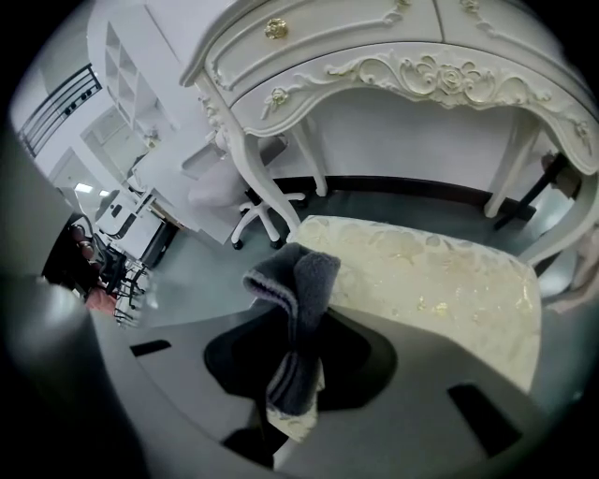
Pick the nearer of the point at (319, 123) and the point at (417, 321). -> The point at (417, 321)
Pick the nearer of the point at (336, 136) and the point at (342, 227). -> The point at (342, 227)
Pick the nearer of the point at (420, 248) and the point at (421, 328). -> The point at (421, 328)
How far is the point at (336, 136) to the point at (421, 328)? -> Roughly 74.9 cm
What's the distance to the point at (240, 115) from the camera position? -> Roughly 24.2 cm
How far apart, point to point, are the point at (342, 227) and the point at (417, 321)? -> Roughly 12.0 cm
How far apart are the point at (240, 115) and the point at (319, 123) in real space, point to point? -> Roughly 46.6 cm
